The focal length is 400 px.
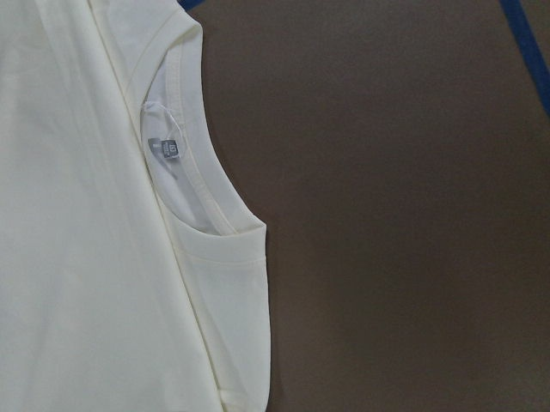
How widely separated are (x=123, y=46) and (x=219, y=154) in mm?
123

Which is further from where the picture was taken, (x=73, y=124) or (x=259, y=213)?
(x=73, y=124)

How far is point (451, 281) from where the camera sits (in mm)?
250

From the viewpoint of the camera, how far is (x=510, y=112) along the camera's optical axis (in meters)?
0.242

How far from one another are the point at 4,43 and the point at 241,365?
35.7 centimetres

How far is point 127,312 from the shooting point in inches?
12.50

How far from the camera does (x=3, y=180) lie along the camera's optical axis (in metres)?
0.360

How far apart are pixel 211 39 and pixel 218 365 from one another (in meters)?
0.246

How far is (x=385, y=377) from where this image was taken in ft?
0.853

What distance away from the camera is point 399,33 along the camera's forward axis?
0.263 meters

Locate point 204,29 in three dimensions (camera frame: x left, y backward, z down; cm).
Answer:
(5.5, -30.6, -13.5)

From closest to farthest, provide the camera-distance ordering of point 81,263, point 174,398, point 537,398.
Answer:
point 537,398
point 174,398
point 81,263

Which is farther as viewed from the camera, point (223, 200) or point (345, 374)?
point (223, 200)

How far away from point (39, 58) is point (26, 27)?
3.8 cm

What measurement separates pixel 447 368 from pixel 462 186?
0.377ft

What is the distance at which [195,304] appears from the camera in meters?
0.302

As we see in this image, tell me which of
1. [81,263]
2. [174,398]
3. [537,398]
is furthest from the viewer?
[81,263]

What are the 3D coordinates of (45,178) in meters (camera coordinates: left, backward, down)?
(0.200, -0.345, -0.022)

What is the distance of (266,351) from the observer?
284 millimetres

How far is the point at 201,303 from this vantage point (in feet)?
0.984

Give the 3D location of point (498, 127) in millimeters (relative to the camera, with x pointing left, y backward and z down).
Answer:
(-137, -244, -48)

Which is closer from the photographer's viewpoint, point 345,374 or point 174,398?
point 345,374

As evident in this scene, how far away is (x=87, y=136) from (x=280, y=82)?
170mm
